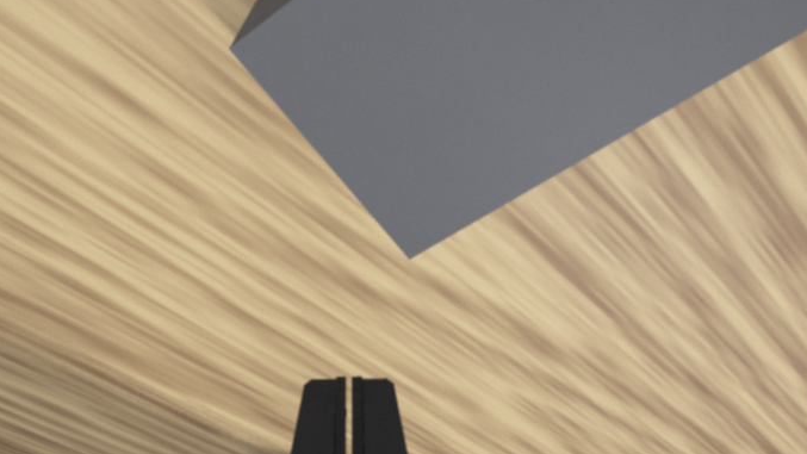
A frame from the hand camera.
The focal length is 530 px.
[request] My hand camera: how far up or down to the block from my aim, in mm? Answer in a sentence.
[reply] In the tool frame, the up-or-down offset from the tool line to the block is 47 millimetres up.
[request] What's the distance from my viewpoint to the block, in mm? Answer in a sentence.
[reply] The camera is separated from the block by 99 millimetres.
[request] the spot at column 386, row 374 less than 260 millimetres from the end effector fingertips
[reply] yes
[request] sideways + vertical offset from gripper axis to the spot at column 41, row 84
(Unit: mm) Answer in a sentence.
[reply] The gripper is lined up with the spot at column 41, row 84 once it moves 83 millimetres left and 24 millimetres up.
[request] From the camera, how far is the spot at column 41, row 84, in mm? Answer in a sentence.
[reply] The range from the camera to the spot at column 41, row 84 is 145 millimetres.
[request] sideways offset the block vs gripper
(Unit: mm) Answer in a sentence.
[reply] The sideways correction needed to align the end effector with the block is 33 millimetres right.
